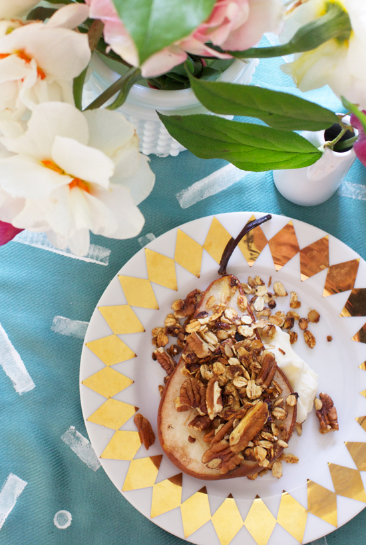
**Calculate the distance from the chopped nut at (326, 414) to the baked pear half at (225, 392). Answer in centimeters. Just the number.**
5.9

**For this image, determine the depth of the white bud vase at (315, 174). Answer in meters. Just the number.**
0.275

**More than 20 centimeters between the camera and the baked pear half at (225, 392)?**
yep

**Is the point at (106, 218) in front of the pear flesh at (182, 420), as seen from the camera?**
yep

